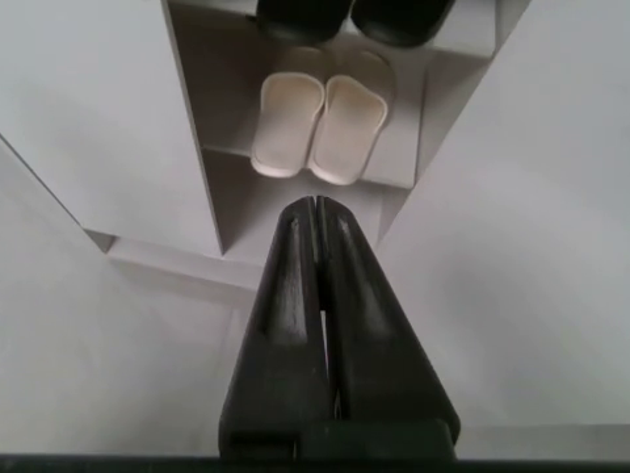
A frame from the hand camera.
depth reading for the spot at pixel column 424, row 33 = 0.380 metres
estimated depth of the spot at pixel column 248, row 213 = 0.804 metres
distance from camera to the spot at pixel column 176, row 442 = 0.723 metres
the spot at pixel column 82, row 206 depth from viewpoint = 0.740 metres
